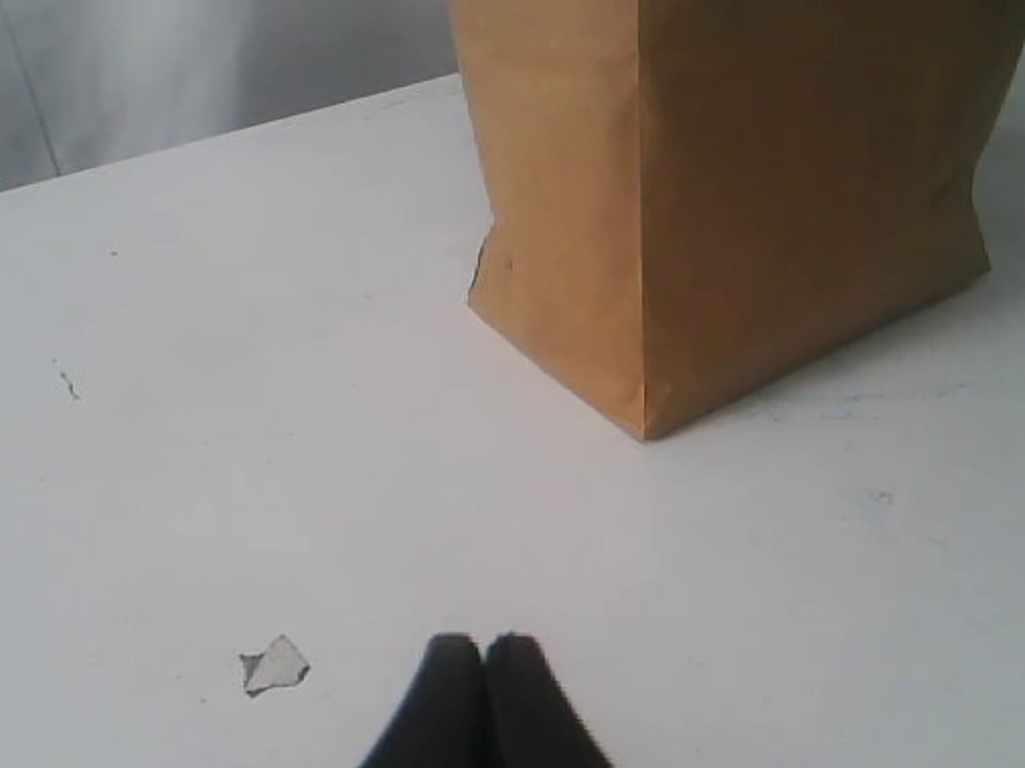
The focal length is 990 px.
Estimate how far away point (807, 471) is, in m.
0.379
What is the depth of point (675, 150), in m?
0.333
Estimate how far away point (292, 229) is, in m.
0.589
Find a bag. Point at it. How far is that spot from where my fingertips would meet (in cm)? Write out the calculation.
Where the fingertips would meet: pixel (486, 706), depth: about 12.0 cm
Bag: pixel (728, 181), depth: about 34.9 cm
Ahead = object depth - fingertip depth = 34.9 - 12.0 = 22.9 cm
Right of the fingertips: about 8.8 cm
Down from the fingertips: about -12.2 cm
Distance = sqrt(ahead^2 + right^2 + down^2) = sqrt(22.9^2 + 8.8^2 + (-12.2)^2) = 27.4 cm
